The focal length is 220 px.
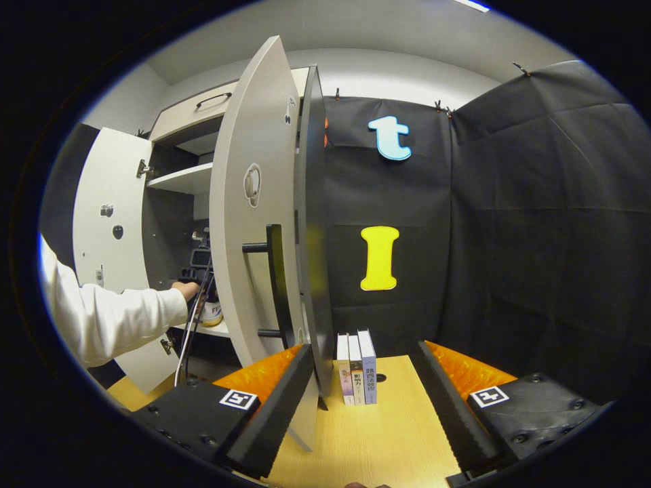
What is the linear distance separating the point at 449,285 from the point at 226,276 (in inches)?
41.55

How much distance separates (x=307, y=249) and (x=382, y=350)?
3.026 ft

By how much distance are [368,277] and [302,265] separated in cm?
62.9

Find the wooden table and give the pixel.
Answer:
[368,440]

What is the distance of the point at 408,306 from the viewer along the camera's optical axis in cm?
98.3

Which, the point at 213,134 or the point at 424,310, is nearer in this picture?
the point at 213,134

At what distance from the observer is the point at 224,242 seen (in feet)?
0.546

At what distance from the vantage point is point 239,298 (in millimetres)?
182

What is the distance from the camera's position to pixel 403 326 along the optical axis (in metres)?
0.992

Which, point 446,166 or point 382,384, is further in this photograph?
point 446,166

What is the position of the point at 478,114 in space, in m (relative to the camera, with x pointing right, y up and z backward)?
(0.687, 0.725, -0.670)

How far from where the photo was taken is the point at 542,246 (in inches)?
16.86

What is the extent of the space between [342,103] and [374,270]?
100.1cm

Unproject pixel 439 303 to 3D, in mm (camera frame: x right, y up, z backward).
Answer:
(584, -353, -978)

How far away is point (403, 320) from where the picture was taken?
990 millimetres

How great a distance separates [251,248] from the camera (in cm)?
19.8

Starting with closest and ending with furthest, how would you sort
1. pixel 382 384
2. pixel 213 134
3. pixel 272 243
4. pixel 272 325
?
pixel 272 243, pixel 272 325, pixel 213 134, pixel 382 384

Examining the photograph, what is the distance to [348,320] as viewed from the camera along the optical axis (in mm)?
998
